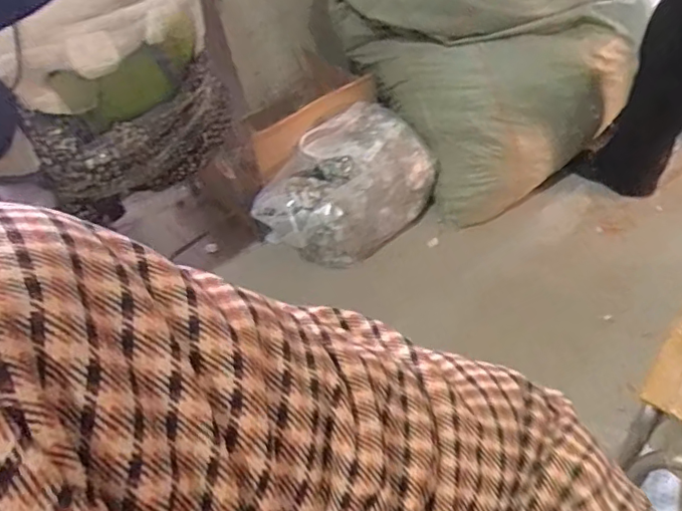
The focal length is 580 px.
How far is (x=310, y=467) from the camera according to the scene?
190 mm

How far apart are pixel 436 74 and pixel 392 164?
25.1 centimetres

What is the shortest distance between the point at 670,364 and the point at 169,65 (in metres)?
0.910

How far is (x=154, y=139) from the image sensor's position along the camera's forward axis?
3.467ft

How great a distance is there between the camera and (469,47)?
1324 mm

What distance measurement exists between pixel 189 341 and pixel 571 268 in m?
1.310

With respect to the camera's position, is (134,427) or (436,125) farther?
(436,125)

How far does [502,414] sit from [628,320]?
1.096m

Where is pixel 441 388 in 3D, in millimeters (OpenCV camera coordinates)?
(43, 57, 246)

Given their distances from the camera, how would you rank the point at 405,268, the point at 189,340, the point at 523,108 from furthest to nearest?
the point at 405,268 → the point at 523,108 → the point at 189,340

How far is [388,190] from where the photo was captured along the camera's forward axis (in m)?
1.368

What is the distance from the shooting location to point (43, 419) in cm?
13.3

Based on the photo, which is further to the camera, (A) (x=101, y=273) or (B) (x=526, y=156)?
(B) (x=526, y=156)

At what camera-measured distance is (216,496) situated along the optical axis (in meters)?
0.163

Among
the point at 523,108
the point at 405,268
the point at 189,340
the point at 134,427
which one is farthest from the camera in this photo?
the point at 405,268

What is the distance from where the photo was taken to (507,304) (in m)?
1.318

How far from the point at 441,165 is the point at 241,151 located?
58.3 cm

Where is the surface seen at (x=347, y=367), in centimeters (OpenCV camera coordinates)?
(0.3, 4.2, 21.6)

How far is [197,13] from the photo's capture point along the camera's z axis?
1027mm

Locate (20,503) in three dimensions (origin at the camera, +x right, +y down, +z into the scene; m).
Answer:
(-0.066, 0.051, 0.126)

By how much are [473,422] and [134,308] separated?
0.146m

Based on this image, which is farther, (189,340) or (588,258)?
(588,258)

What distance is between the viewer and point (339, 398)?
0.205 meters
